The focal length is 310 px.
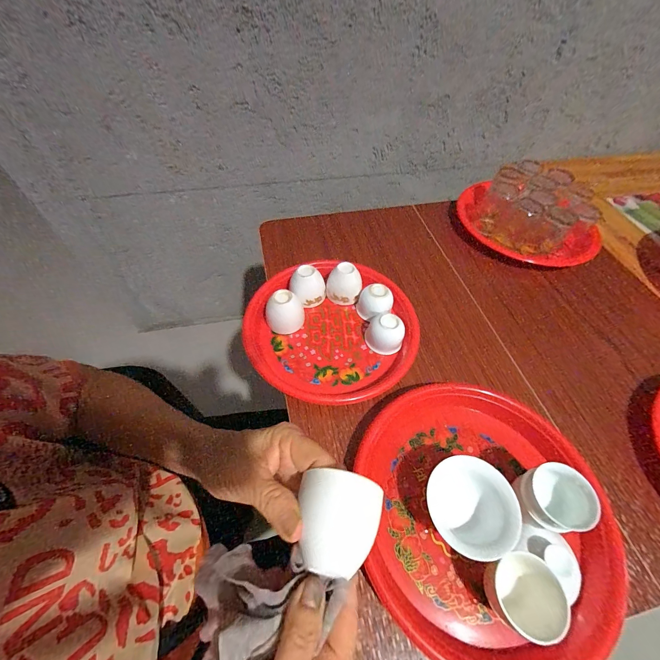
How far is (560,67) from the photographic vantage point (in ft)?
2.165

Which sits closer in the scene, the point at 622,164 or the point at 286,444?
the point at 286,444

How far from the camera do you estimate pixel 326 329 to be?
1.493 ft

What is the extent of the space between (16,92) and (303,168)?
21.03 inches

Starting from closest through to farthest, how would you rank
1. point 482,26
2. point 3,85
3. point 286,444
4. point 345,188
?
1. point 286,444
2. point 3,85
3. point 482,26
4. point 345,188

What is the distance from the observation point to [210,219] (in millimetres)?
811

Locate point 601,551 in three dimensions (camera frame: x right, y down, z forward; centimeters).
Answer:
(25.9, 21.2, 29.3)

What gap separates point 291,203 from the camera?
32.35 inches

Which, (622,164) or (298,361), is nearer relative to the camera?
(298,361)

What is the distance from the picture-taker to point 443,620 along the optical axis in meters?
0.276

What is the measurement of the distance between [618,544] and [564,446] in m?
0.090

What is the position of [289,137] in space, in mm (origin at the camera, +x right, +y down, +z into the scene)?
(-90, -432, 688)

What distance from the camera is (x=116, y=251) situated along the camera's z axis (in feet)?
2.772

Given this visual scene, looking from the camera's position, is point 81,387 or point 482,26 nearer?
point 81,387

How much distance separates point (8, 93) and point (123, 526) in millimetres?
757

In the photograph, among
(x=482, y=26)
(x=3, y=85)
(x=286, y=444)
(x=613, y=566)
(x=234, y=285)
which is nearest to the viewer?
(x=286, y=444)

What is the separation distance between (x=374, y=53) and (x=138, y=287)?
0.882 meters

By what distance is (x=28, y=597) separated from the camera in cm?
18.7

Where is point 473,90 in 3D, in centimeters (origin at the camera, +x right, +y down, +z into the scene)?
(31.8, -53.0, 67.8)

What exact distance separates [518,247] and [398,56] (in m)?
0.444

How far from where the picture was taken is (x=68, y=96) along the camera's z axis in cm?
57.3

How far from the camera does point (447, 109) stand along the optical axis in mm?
696

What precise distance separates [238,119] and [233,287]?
505 mm
